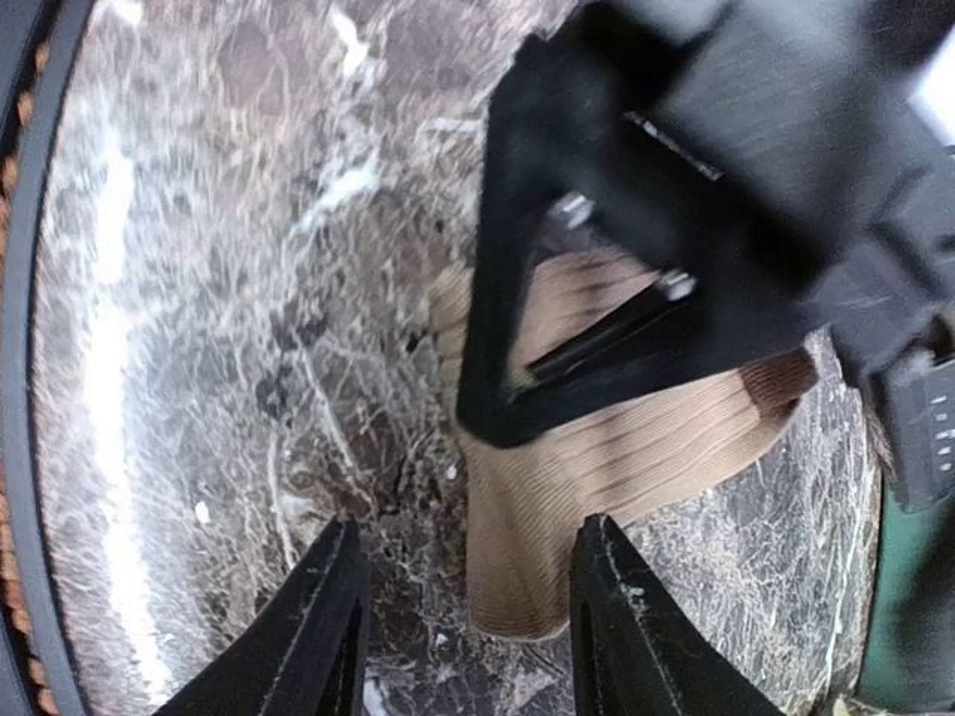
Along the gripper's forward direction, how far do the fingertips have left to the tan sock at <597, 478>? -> 5.7 centimeters
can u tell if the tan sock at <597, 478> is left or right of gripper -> right
